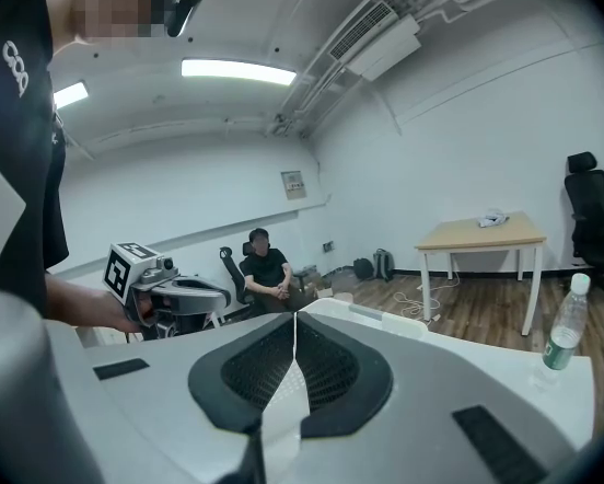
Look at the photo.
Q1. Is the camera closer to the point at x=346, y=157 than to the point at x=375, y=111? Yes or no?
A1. No

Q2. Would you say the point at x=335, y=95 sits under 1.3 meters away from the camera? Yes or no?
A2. No

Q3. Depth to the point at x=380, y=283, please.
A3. Roughly 2.41 meters

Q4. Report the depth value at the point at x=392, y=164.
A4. Roughly 2.09 meters

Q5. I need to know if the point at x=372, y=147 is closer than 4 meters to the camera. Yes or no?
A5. Yes

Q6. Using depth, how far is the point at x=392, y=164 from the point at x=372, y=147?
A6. Roughly 0.43 meters

